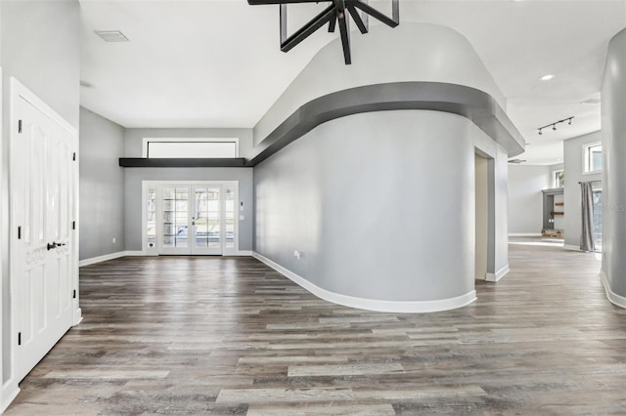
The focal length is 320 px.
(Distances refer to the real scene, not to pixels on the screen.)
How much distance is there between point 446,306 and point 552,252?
24.8ft

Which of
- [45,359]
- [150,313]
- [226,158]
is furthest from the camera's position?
[226,158]

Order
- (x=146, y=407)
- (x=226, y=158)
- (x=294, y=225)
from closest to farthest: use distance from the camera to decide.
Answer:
(x=146, y=407) < (x=294, y=225) < (x=226, y=158)

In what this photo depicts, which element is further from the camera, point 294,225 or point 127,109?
point 127,109

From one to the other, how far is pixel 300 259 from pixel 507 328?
9.77 feet

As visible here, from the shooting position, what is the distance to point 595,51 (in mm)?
4461

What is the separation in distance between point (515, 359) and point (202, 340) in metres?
2.73

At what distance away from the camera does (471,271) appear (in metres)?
4.29

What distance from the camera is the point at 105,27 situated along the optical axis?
12.9 feet

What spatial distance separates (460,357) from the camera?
2.66 meters

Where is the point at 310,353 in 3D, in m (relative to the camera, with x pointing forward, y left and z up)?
(2.73, 0.02, -1.24)

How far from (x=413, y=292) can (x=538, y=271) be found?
4.15 meters

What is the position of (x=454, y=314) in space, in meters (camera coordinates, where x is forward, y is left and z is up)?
(3.73, -1.64, -1.24)

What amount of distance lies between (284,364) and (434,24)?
156 inches

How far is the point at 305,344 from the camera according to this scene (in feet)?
9.62

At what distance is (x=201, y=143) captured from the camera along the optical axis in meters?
8.93

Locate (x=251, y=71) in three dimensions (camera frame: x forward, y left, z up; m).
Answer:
(5.15, 0.98, 2.18)

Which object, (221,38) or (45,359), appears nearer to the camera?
(45,359)

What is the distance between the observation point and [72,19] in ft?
10.9

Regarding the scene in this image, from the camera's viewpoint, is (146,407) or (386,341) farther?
(386,341)

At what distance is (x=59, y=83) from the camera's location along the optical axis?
9.89ft

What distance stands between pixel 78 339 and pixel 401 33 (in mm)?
4648

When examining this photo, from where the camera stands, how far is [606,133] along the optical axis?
4648 millimetres
